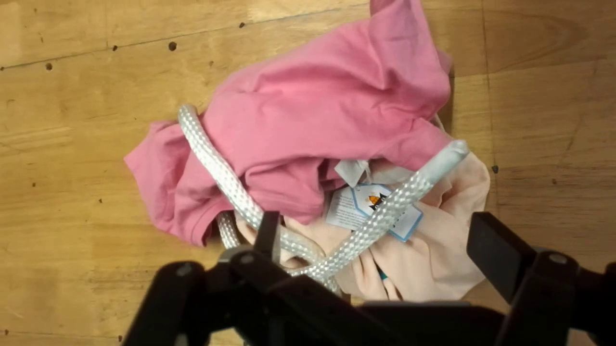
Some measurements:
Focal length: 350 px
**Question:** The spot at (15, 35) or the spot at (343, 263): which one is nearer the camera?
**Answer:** The spot at (343, 263)

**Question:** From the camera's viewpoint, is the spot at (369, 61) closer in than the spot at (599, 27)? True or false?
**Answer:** True

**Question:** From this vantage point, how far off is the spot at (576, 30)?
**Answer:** Approx. 27.3 cm

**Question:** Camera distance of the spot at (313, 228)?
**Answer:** Approx. 25.1 cm

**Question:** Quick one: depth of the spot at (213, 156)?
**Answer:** Approx. 23.7 cm

